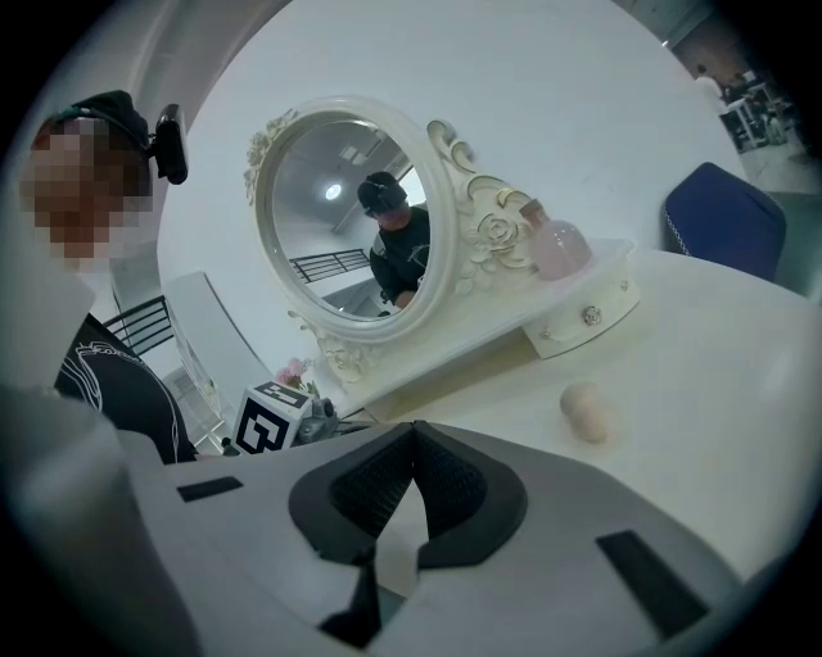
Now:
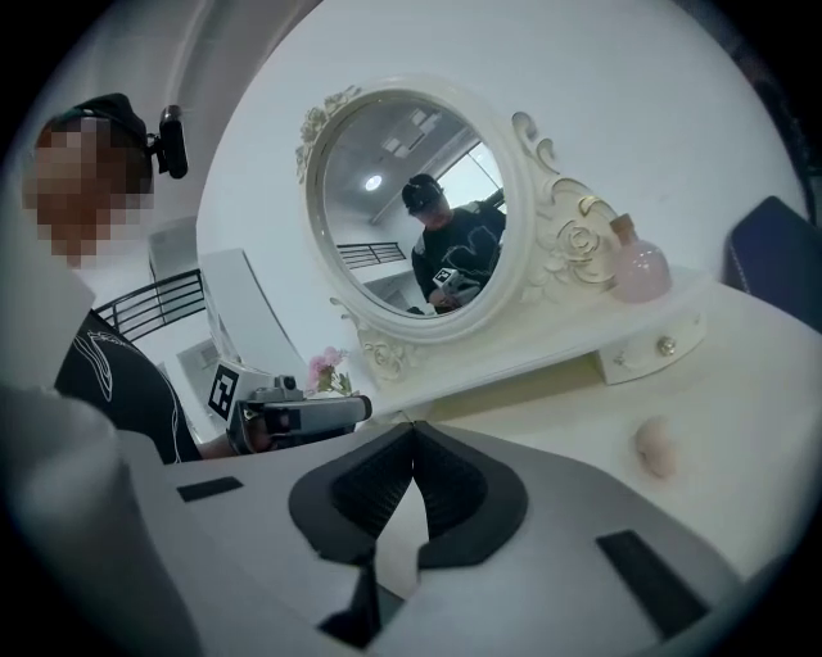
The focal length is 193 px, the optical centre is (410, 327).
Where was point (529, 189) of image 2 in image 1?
[448, 190]
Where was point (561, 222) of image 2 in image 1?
[480, 216]
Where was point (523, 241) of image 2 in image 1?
[447, 239]
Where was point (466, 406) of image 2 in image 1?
[423, 396]
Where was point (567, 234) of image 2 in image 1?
[486, 226]
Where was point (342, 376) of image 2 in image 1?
[309, 385]
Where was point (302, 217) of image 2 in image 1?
[255, 237]
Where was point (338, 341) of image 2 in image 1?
[301, 352]
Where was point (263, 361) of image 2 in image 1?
[235, 380]
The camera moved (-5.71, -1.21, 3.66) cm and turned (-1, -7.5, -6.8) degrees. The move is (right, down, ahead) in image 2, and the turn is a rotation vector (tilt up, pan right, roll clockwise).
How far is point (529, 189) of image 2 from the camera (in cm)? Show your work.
In image 1: (448, 190)
Lens distortion: too large to triangulate
Depth by eye ≈ 23.8 cm
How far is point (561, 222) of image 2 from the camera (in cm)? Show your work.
In image 1: (480, 216)
Lens distortion: too large to triangulate
Depth by eye ≈ 23.8 cm
